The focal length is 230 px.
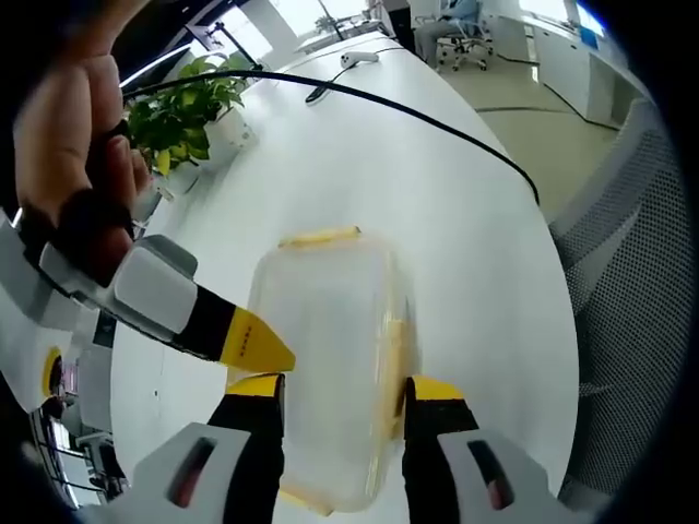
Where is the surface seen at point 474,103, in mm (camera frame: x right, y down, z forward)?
(1131, -1478, 1413)

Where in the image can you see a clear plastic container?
(328,316)

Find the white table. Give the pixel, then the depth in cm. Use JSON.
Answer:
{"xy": [458, 218], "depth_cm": 19.8}

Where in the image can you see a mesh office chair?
[635, 272]

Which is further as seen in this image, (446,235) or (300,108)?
(300,108)

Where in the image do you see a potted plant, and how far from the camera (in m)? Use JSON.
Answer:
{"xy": [186, 109], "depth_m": 0.322}

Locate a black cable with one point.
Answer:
[414, 114]

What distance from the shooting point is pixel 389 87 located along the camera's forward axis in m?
0.36

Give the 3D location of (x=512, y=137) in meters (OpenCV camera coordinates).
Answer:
(1.207, -0.968, 1.146)

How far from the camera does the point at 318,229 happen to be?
0.856 ft

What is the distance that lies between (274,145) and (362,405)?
0.48 m

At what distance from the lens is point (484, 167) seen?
0.21 meters

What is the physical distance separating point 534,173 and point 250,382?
165.8 cm

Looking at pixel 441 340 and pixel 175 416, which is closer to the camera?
pixel 441 340

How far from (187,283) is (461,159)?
10.93 inches

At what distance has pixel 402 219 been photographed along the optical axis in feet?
0.73

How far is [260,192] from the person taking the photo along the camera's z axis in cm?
35.2

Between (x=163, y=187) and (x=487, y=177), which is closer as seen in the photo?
(x=487, y=177)

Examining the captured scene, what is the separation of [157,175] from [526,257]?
88.4cm

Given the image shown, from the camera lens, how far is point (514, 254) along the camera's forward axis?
163mm

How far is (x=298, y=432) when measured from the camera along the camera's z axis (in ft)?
0.57

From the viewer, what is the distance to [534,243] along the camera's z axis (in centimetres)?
15.7
